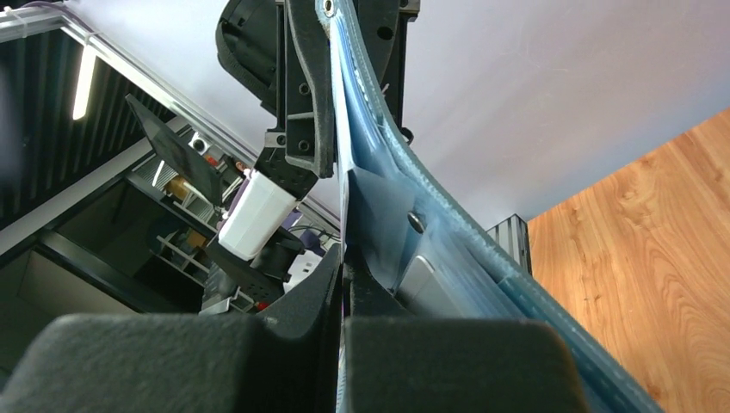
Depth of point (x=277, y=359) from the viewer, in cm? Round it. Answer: Approximately 4 centimeters
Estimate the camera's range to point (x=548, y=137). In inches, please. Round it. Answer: Approximately 24 inches
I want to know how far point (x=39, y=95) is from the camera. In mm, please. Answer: Approximately 2695 millimeters
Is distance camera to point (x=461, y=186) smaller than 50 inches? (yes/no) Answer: Yes
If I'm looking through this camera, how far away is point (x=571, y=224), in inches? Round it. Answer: Approximately 23 inches
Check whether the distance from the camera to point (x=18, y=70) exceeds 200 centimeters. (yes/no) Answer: Yes
